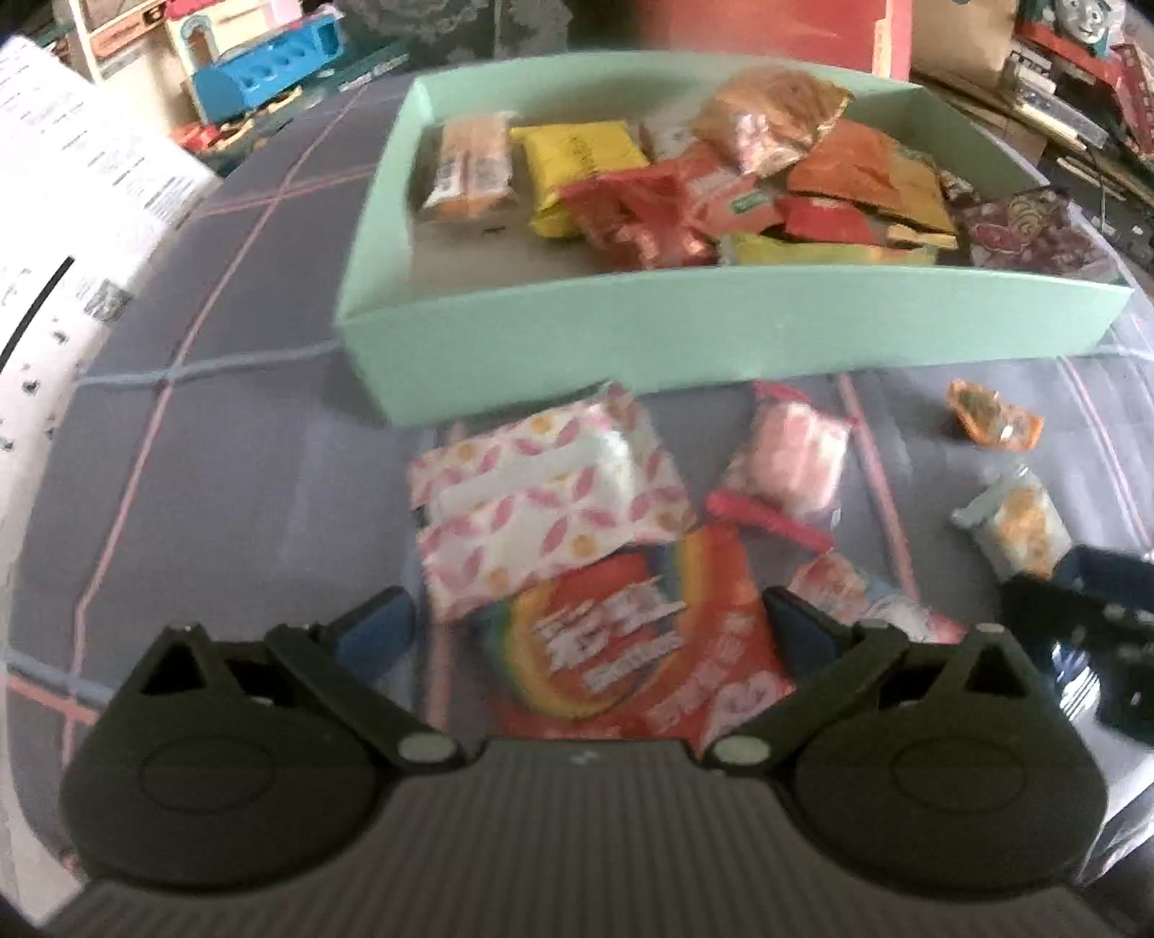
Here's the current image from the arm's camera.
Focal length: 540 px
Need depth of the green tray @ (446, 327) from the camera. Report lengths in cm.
15.4 cm.
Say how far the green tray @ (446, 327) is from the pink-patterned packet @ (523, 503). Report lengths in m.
0.059 m.
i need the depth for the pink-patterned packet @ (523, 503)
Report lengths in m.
0.164 m.
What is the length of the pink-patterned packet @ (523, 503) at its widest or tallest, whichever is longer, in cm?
8.5 cm.
